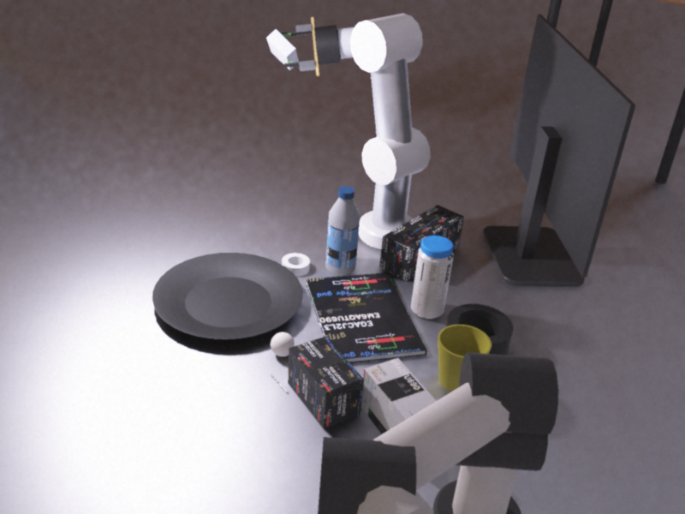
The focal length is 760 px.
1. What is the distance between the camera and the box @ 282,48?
163 centimeters
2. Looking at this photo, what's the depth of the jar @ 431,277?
133 centimeters
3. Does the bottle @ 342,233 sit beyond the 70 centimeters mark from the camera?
yes
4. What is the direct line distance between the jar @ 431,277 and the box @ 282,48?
64 centimeters
